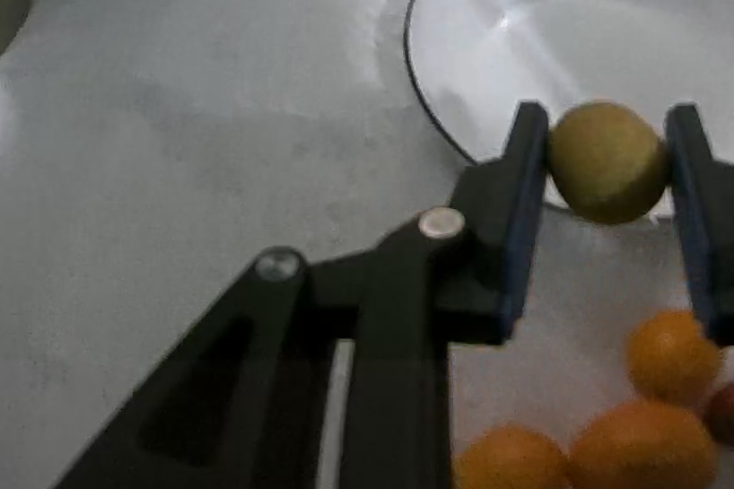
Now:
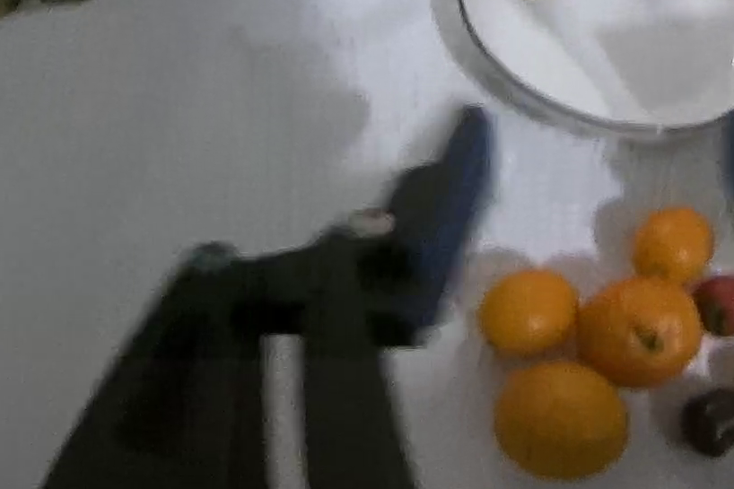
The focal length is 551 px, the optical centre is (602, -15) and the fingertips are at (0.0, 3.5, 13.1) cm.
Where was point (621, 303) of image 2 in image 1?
[612, 436]
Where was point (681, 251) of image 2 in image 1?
[683, 367]
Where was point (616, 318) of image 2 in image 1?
[609, 454]
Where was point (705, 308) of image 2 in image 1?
[717, 423]
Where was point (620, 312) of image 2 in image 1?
[612, 446]
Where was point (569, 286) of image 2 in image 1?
[543, 438]
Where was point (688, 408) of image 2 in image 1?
out of view
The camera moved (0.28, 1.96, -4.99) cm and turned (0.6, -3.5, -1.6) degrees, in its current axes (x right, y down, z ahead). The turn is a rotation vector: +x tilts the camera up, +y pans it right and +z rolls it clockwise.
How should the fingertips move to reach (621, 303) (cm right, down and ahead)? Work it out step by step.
In image 1: (612, 436)
Lens distortion: too large to triangulate
Estimated depth ≈ 15.8 cm
Right of the camera ≈ 0.6 cm
Down from the camera ≈ 10.4 cm
Offset = (right, down, depth) - fingertips = (0.6, 10.4, 15.8) - (0.0, 3.5, 13.1) = (0.6, 6.9, 2.7) cm
Would closing now pinch that exact spot? no
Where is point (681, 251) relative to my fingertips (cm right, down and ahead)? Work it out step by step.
In image 1: (683, 367)
Lens distortion: too large to triangulate
Estimated depth ≈ 18.6 cm
Right of the camera ≈ 2.9 cm
Down from the camera ≈ 9.9 cm
Offset = (right, down, depth) - fingertips = (2.9, 9.9, 18.6) - (0.0, 3.5, 13.1) = (2.9, 6.4, 5.5) cm
Would closing now pinch that exact spot? no
